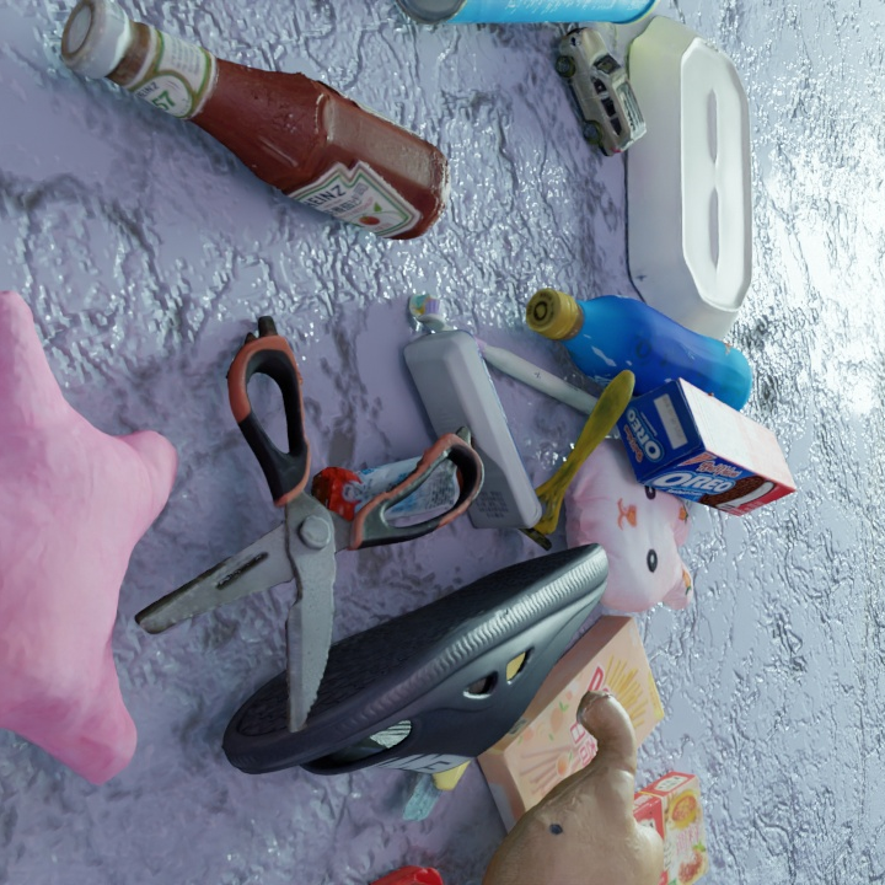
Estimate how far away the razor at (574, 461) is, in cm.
72.5
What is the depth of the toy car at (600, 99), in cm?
80.8
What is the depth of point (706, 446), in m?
0.795
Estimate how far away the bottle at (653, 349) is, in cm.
79.7
